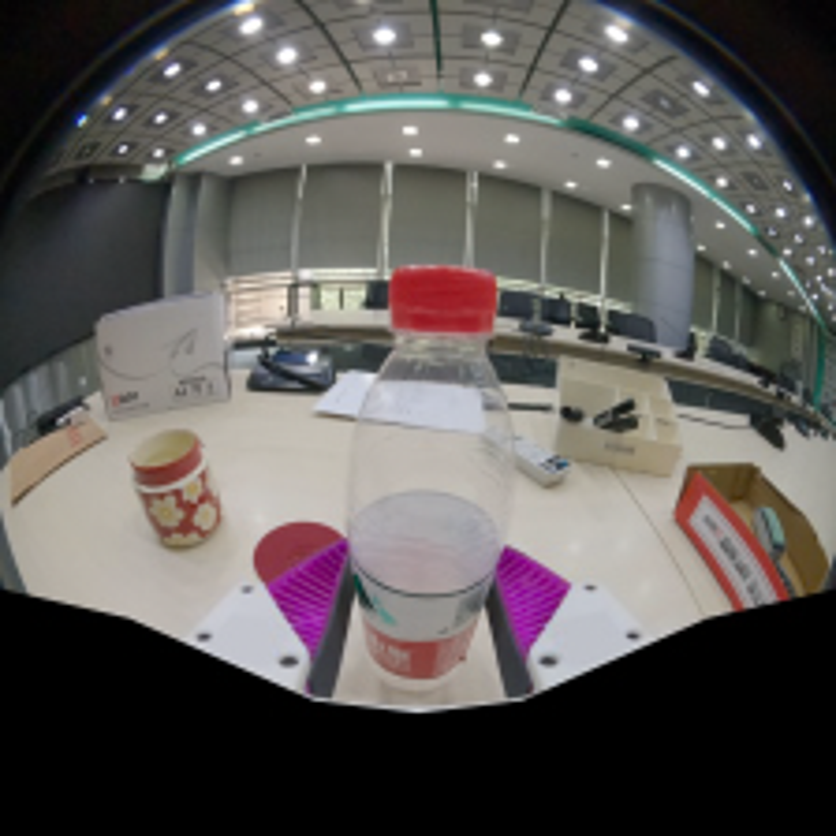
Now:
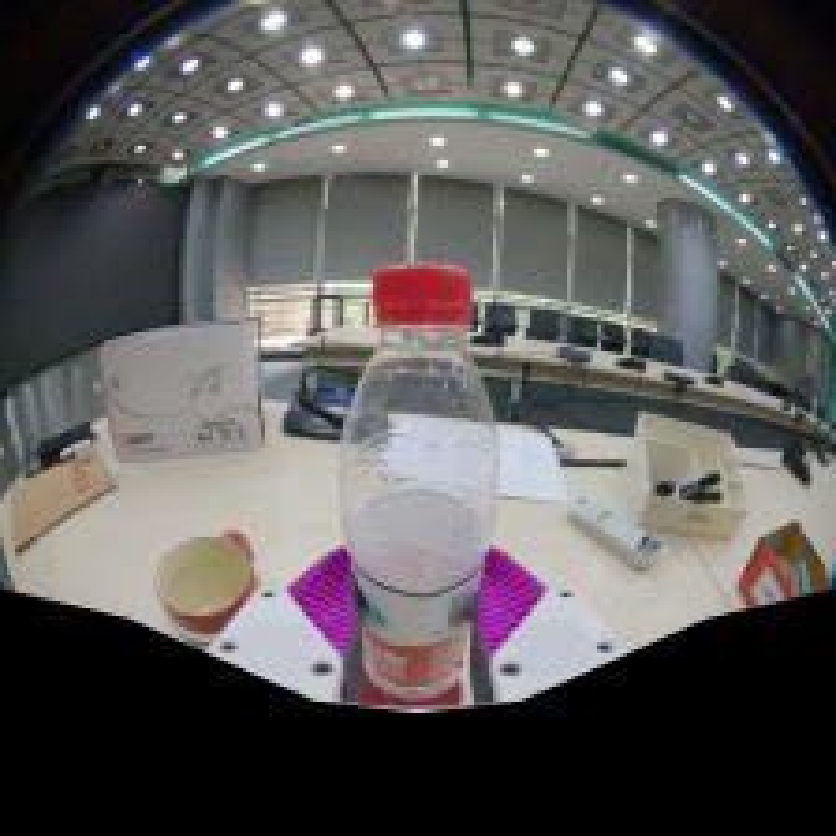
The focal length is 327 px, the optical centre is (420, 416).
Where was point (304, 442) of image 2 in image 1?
[265, 395]
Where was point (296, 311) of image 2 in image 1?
[273, 300]
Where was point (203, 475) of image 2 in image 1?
[178, 422]
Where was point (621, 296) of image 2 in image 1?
[595, 278]
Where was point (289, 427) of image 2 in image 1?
[252, 383]
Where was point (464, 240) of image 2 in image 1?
[437, 226]
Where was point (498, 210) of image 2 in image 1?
[472, 196]
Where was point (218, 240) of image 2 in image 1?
[196, 233]
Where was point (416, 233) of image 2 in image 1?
[389, 219]
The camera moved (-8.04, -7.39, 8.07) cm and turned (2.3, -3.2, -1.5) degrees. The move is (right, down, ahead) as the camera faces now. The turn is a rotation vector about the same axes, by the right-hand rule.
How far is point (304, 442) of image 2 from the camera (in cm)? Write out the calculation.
In image 1: (265, 395)
Lens distortion: too large to triangulate
Depth ≈ 56.3 cm
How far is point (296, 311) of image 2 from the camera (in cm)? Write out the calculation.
In image 1: (273, 300)
Lens distortion: too large to triangulate
Depth ≈ 467.2 cm
